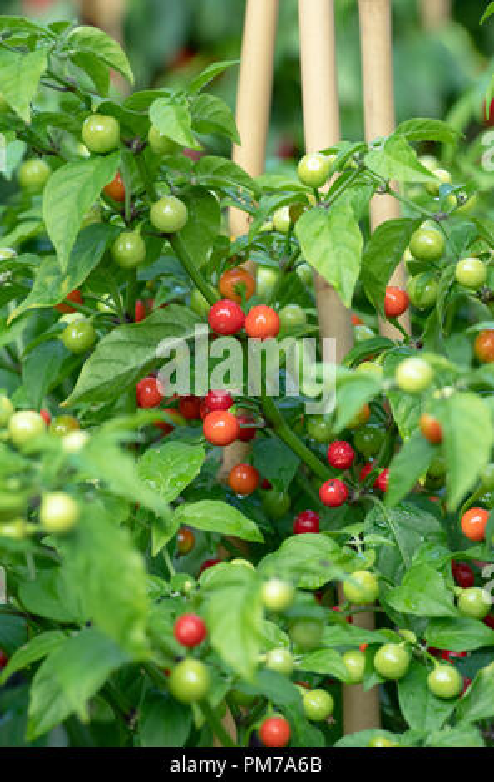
The physical width of the green stem at (293, 440) comes out to 0.005m.
The bamboo cane at (250, 160) has a depth from the camera of 0.652m.
The width of the bamboo cane at (250, 160) is 0.012m.
Straight-line distance, the bamboo cane at (250, 160) to the green stem at (293, 440): 0.131m.
The camera's distance to the green stem at (293, 440) comes out to 0.586m.
